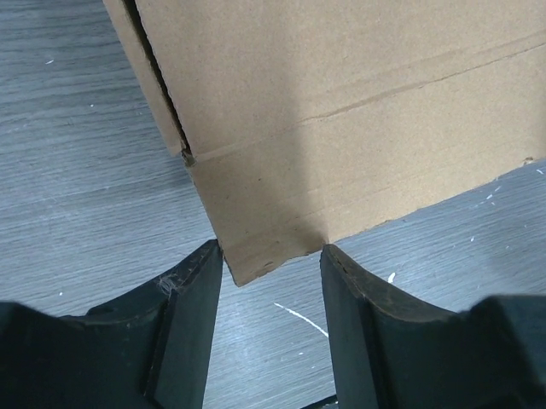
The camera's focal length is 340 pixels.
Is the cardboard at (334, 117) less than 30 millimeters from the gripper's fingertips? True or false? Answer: false
